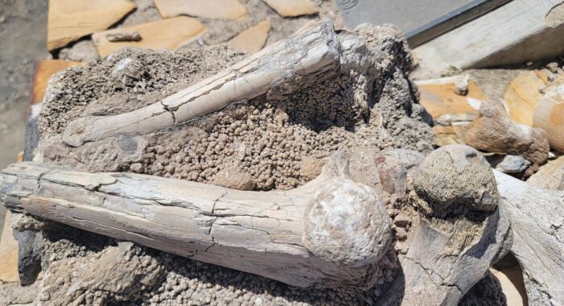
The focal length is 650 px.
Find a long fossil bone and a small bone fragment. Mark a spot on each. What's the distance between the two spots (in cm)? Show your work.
Long fossil bone: at (242, 81), depth: about 63.7 cm
Small bone fragment: at (506, 135), depth: about 85.7 cm
Gap in the image plane: about 34.1 cm
Depth gap = 85.7 - 63.7 = 22.0 cm
Straight-line distance = sqrt(gap in the image plane^2 + depth gap^2) = sqrt(34.1^2 + 22.0^2) = 40.6 cm
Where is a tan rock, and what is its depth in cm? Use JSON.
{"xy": [153, 35], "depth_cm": 96.3}
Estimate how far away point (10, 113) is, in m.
0.982
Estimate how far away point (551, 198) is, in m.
0.695
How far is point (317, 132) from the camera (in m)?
0.686
